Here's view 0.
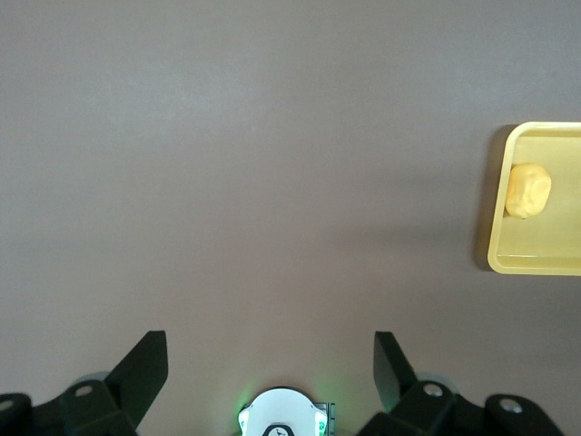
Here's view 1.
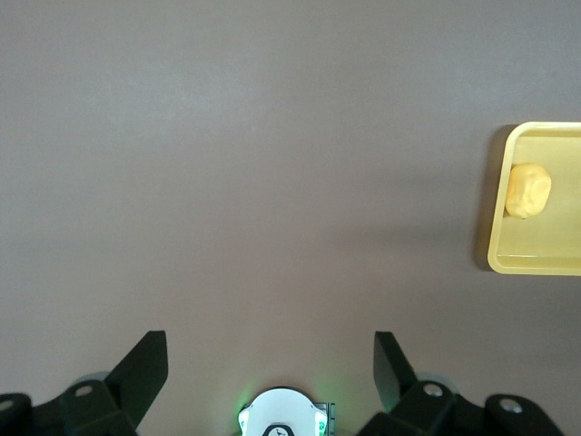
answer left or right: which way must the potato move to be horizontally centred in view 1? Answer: Left.
